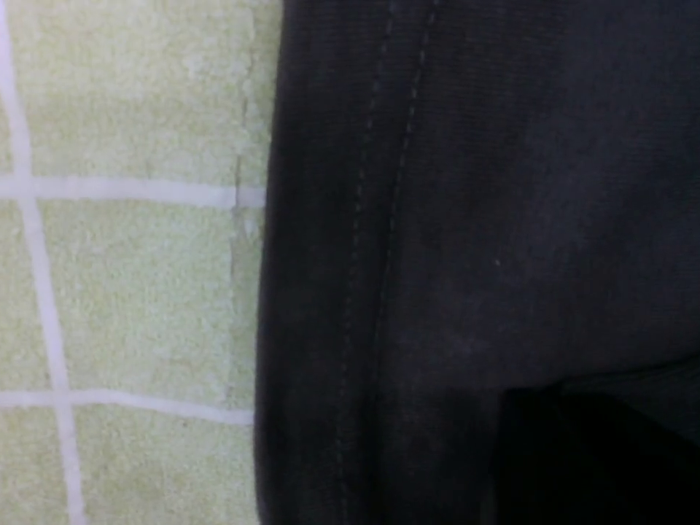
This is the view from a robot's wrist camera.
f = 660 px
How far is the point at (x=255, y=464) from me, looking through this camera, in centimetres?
11.7 cm
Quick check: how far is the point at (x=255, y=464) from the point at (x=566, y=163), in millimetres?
73 mm
